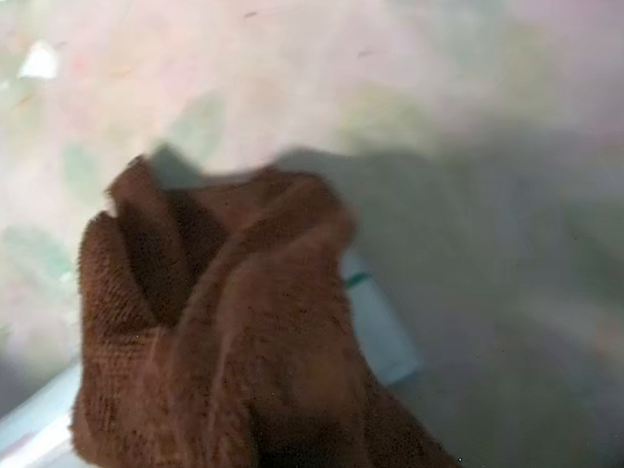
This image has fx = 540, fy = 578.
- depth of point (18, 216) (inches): 6.9
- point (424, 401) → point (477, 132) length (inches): 2.4
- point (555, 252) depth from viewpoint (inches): 5.2
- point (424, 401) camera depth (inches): 5.6
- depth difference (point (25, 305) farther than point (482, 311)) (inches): 1.6
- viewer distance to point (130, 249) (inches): 5.5
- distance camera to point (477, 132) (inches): 5.2
